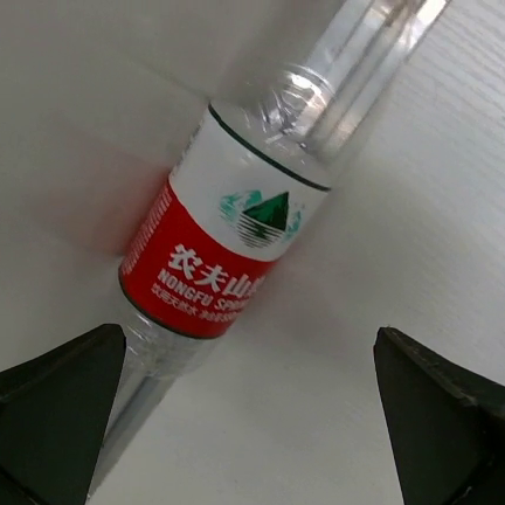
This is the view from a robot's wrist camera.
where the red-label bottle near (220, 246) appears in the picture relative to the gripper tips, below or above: above
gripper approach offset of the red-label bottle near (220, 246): 5.1 centimeters
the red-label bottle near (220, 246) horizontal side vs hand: left
